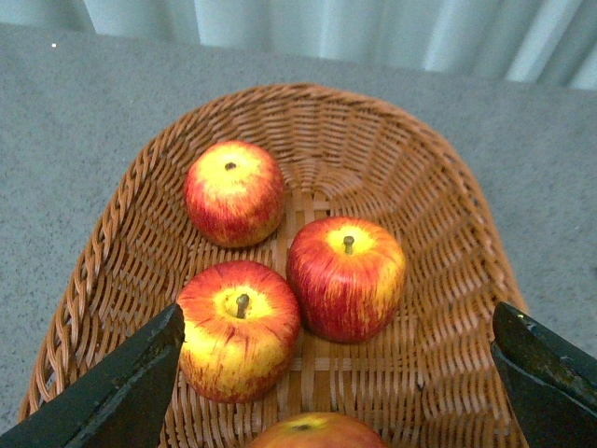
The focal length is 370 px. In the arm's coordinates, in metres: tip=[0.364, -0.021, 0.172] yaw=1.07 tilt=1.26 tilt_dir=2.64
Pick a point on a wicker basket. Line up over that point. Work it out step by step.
Wicker basket: pixel (438, 215)
Spot straight below the gripper: (298, 442)
Gap right in the picture ~ 0.095 m
Gap up in the picture ~ 0.134 m
Picture right, in the arm's axes = (cos(yaw), sin(yaw)) = (cos(1.07), sin(1.07)) = (0.480, 0.877)
Picture up, in the arm's axes = (-sin(yaw), cos(yaw)) = (-0.877, 0.480)
Move = gap right * picture right + gap up * picture up = 0.095 * (0.480, 0.877) + 0.134 * (-0.877, 0.480) = (-0.072, 0.148) m
Target = tip + move = (0.364, -0.021) + (-0.072, 0.148) = (0.292, 0.127) m
Distance to move = sqrt((-0.072)**2 + 0.148**2) = 0.165 m
Lined up to begin with (within 0.02 m)? 0.165 >= 0.02, so no
